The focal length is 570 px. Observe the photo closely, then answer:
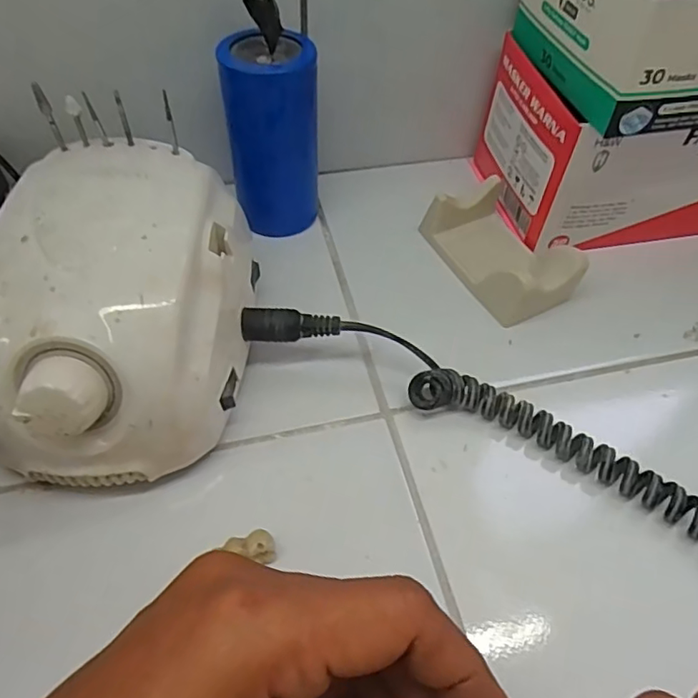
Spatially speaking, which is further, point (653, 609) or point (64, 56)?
point (64, 56)

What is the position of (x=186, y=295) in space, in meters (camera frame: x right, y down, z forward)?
(-0.065, -0.021, 0.227)

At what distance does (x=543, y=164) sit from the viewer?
0.311 metres

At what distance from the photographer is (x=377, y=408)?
0.278 metres

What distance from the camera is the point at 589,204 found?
317 millimetres

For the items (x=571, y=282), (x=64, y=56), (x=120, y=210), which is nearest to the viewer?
(x=120, y=210)

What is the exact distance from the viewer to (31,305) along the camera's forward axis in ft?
0.697

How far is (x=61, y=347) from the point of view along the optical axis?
207 millimetres

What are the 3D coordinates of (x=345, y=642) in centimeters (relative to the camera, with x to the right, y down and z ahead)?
(-0.1, 7.6, 14.7)

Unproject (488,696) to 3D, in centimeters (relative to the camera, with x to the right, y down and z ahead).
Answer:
(4.1, 10.1, 16.6)

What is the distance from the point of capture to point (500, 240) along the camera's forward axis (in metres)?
0.344

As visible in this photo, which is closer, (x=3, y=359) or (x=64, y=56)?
(x=3, y=359)

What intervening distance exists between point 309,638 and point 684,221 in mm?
330

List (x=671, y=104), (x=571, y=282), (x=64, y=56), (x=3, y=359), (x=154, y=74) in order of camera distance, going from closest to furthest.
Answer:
(x=3, y=359) → (x=671, y=104) → (x=571, y=282) → (x=64, y=56) → (x=154, y=74)

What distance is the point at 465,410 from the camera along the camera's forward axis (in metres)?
0.278

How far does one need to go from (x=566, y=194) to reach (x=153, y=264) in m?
0.218

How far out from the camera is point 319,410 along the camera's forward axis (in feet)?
0.902

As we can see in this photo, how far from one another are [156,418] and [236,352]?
5.1cm

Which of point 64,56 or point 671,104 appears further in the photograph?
point 64,56

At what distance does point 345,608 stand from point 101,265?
6.01 inches

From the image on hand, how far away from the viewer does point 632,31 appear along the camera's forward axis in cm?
23.9

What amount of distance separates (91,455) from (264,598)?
0.111 meters

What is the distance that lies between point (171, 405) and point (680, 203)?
300mm
